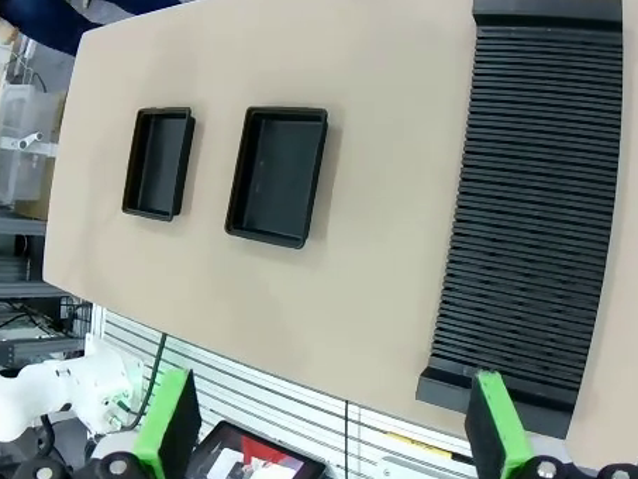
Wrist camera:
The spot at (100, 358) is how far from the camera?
Approximately 42.2 in.
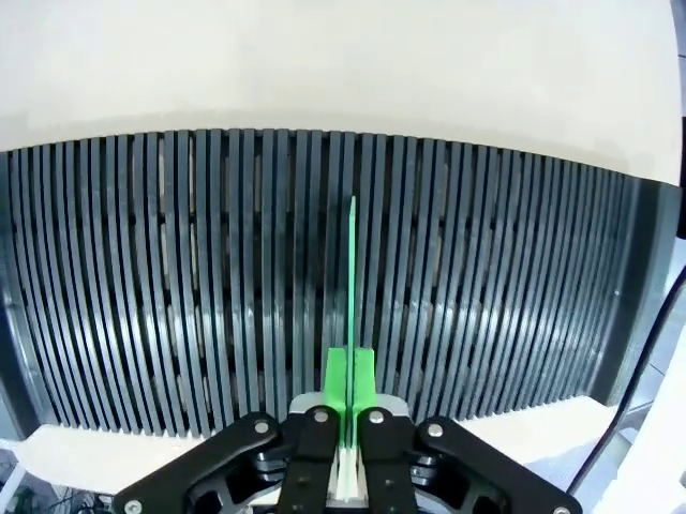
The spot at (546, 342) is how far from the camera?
Approximately 9.2 in.
